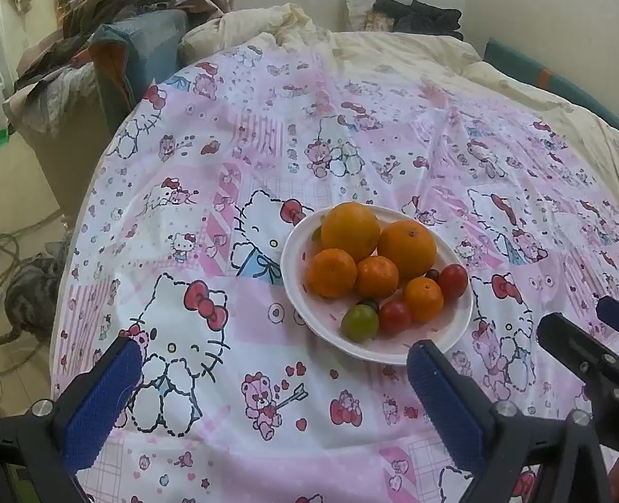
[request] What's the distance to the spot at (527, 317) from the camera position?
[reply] 282 mm
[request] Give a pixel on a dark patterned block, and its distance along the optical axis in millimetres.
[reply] not in the image
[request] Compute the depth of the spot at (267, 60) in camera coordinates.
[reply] 622 mm
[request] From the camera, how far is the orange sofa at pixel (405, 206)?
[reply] no orange sofa in view
